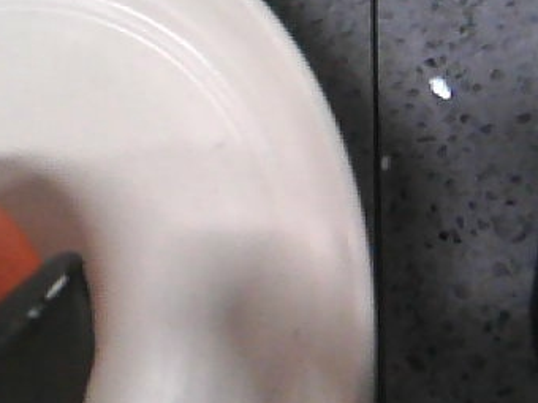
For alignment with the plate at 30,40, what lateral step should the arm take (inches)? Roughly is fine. 3in to the left
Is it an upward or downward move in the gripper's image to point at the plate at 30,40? Up
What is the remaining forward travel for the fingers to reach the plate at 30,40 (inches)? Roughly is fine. Roughly 3in
